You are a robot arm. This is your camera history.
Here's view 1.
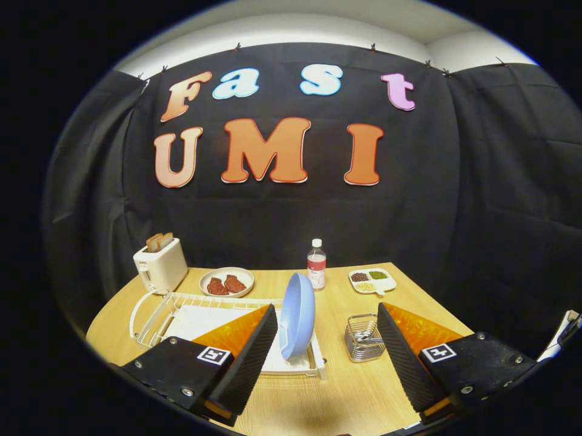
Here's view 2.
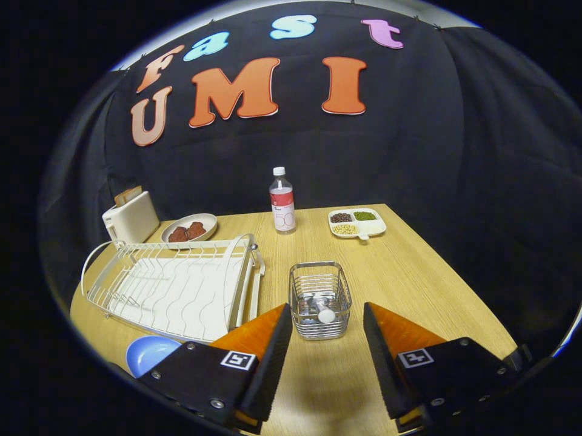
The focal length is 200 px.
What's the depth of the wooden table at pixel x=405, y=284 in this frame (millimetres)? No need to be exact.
296 mm

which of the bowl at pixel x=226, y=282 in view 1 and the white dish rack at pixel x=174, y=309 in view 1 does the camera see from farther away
The bowl

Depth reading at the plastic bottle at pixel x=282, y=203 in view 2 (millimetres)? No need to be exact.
482 mm

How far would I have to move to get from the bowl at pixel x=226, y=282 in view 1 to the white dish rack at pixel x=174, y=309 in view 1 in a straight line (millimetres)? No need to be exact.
223 mm

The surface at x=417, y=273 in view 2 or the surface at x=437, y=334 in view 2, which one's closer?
The surface at x=437, y=334 in view 2

